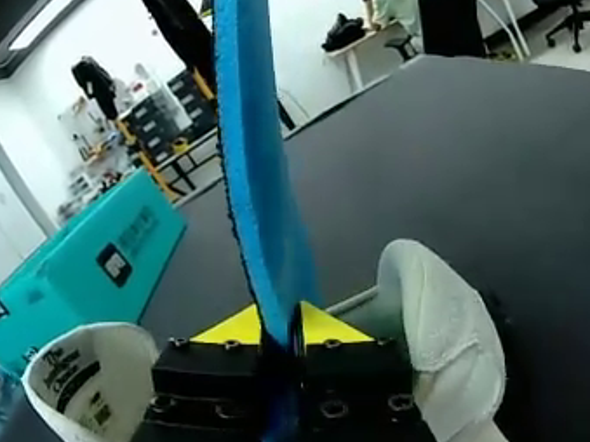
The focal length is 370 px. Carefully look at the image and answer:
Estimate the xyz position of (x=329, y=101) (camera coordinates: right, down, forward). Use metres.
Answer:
(0.303, -1.012, 3.018)

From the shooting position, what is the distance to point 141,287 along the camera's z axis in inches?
20.98

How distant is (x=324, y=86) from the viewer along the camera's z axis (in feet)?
9.69

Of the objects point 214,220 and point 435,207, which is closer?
point 435,207

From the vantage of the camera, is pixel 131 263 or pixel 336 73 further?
pixel 336 73

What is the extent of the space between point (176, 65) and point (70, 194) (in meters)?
1.67

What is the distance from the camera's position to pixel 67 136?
315.9 centimetres

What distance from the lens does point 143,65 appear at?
2.88 m

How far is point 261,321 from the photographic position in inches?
3.99

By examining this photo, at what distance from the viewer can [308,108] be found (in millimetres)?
3052

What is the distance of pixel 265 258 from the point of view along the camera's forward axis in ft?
0.30

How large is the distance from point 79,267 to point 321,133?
55.0 centimetres

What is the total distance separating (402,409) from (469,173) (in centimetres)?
32.5

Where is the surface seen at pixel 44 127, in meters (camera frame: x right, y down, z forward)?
(-2.633, -0.879, 3.118)

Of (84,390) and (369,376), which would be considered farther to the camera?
(84,390)

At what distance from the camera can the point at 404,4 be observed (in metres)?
1.97
